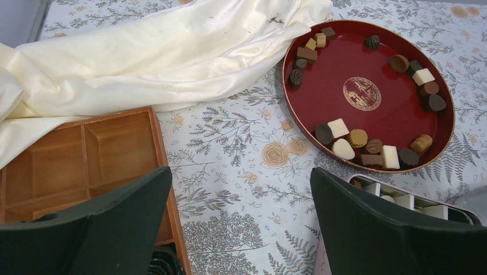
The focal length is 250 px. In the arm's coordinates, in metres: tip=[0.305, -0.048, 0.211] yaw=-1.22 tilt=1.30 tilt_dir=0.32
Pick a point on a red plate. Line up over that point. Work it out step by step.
Red plate: pixel (394, 120)
Going straight down, the gripper lands at: (227, 215)
Offset right in the picture ≈ 0.279 m
Offset up in the picture ≈ 0.160 m
Picture right, in the arm's axes = (cos(yaw), sin(yaw)) = (cos(-1.22), sin(-1.22)) = (0.344, -0.939)
Picture up, in the arm's axes = (-sin(yaw), cos(yaw)) = (0.939, 0.344)
Move = offset right × picture right + offset up × picture up = 0.279 × (0.344, -0.939) + 0.160 × (0.939, 0.344) = (0.246, -0.207) m
New position = tip + move = (0.305, -0.048) + (0.246, -0.207) = (0.551, -0.255) m
Distance to move = √(0.246² + (-0.207)²) = 0.322 m
Lined up before the move (within 0.02 m)? 0.322 ≥ 0.02, so no
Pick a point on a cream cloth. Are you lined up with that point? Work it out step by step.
Cream cloth: pixel (180, 57)
Going straight down, the gripper lands at: (227, 215)
Offset right in the picture ≈ -0.084 m
Offset up in the picture ≈ 0.233 m
Picture right, in the arm's axes = (cos(yaw), sin(yaw)) = (cos(-1.22), sin(-1.22)) = (0.344, -0.939)
Picture up, in the arm's axes = (-sin(yaw), cos(yaw)) = (0.939, 0.344)
Move = offset right × picture right + offset up × picture up = -0.084 × (0.344, -0.939) + 0.233 × (0.939, 0.344) = (0.190, 0.159) m
New position = tip + move = (0.305, -0.048) + (0.190, 0.159) = (0.495, 0.111) m
Distance to move = √(0.190² + 0.159²) = 0.248 m
Lined up (within 0.02 m)? 0.248 ≥ 0.02, so no
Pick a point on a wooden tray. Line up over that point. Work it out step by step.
Wooden tray: pixel (100, 151)
Going straight down, the gripper lands at: (227, 215)
Offset right in the picture ≈ -0.182 m
Offset up in the picture ≈ 0.082 m
Picture right, in the arm's axes = (cos(yaw), sin(yaw)) = (cos(-1.22), sin(-1.22)) = (0.344, -0.939)
Picture up, in the arm's axes = (-sin(yaw), cos(yaw)) = (0.939, 0.344)
Move = offset right × picture right + offset up × picture up = -0.182 × (0.344, -0.939) + 0.082 × (0.939, 0.344) = (0.014, 0.199) m
New position = tip + move = (0.305, -0.048) + (0.014, 0.199) = (0.319, 0.151) m
Distance to move = √(0.014² + 0.199²) = 0.199 m
Lined up before the move (within 0.02 m)? 0.199 ≥ 0.02, so no
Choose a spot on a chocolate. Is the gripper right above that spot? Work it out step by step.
Chocolate: pixel (398, 61)
Going straight down, the gripper lands at: (227, 215)
Offset right in the picture ≈ 0.306 m
Offset up in the picture ≈ 0.277 m
Picture right, in the arm's axes = (cos(yaw), sin(yaw)) = (cos(-1.22), sin(-1.22)) = (0.344, -0.939)
Picture up, in the arm's axes = (-sin(yaw), cos(yaw)) = (0.939, 0.344)
Move = offset right × picture right + offset up × picture up = 0.306 × (0.344, -0.939) + 0.277 × (0.939, 0.344) = (0.365, -0.192) m
New position = tip + move = (0.305, -0.048) + (0.365, -0.192) = (0.670, -0.240) m
Distance to move = √(0.365² + (-0.192)²) = 0.412 m
Lined up (within 0.02 m)? 0.412 ≥ 0.02, so no
